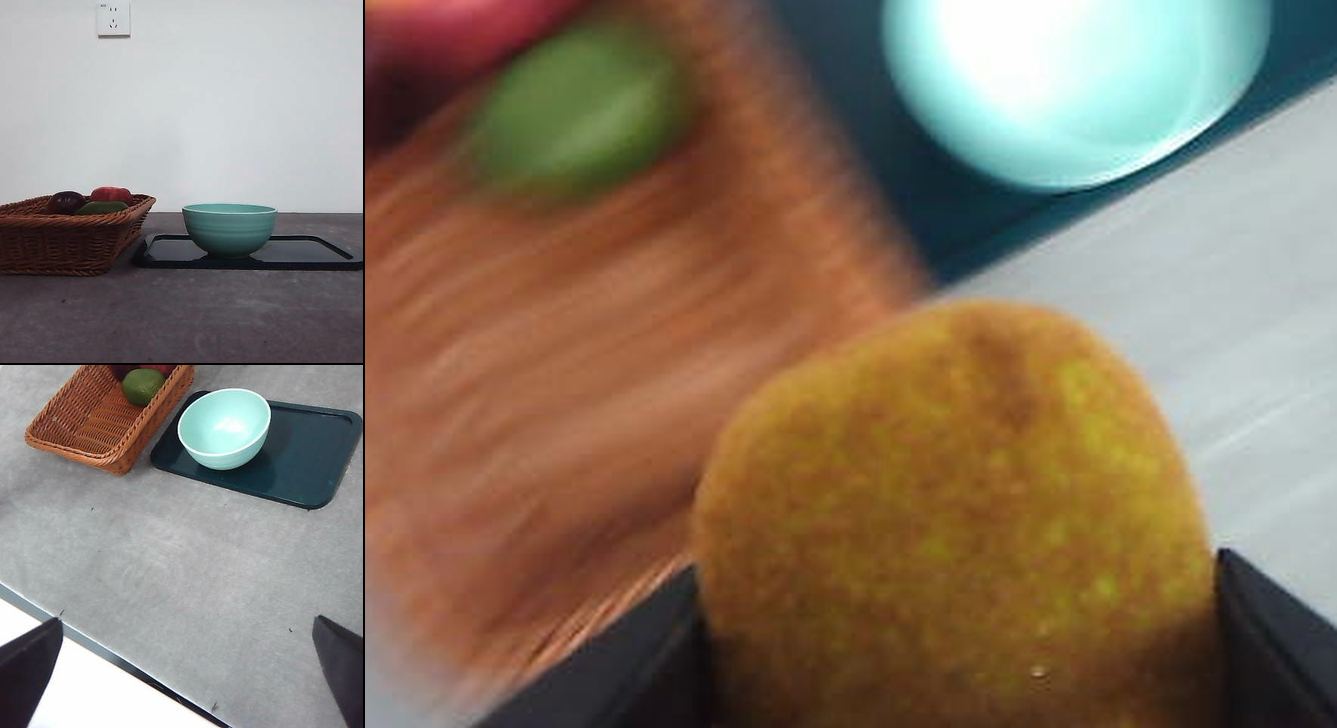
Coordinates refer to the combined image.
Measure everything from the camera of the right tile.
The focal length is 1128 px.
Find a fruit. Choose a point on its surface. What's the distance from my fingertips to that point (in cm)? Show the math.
Where the fingertips would meet: pixel (978, 587), depth ≈ 12.3 cm
Fruit: pixel (956, 621), depth ≈ 9.9 cm
Ahead = object depth − fingertip depth = 9.9 − 12.3 = -2.4 cm
Right of the fingertips ≈ -0.2 cm
Down from the fingertips ≈ -0.3 cm
Total distance = √(ahead² + right² + down²) = √((-2.4)² + (-0.2)² + (-0.3)²) = 2.4 cm
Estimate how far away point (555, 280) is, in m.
0.428
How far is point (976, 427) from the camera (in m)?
0.104
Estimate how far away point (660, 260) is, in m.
0.432
